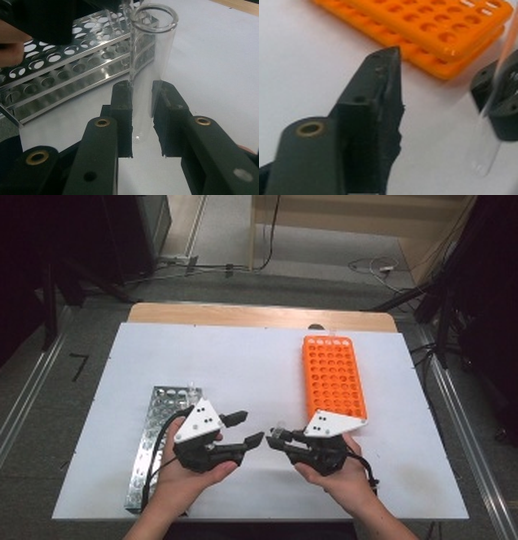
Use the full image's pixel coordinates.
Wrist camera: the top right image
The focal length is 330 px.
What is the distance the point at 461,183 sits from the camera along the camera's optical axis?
249mm

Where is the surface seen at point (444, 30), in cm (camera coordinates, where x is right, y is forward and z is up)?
(5.3, 30.3, 6.4)

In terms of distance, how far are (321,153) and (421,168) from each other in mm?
198

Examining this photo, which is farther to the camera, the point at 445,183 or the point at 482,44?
the point at 482,44

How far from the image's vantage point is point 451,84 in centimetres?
32.1

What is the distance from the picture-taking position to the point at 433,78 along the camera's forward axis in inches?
12.84

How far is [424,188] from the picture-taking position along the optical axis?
0.812 feet

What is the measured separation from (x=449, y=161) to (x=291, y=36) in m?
0.22

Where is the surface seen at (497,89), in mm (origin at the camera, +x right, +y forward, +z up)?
(48, 137, 3)

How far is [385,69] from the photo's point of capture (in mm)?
94

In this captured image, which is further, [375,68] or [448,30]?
[448,30]

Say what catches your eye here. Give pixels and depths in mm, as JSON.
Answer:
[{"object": "test tube", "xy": [506, 84], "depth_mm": 133}]

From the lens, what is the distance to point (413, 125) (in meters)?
0.29

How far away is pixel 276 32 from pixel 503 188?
28.3cm

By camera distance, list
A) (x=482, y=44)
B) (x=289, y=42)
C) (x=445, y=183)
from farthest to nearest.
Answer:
(x=289, y=42)
(x=482, y=44)
(x=445, y=183)

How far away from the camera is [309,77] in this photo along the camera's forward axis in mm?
325

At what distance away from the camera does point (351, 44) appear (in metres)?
0.36

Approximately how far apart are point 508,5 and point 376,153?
30.8 centimetres
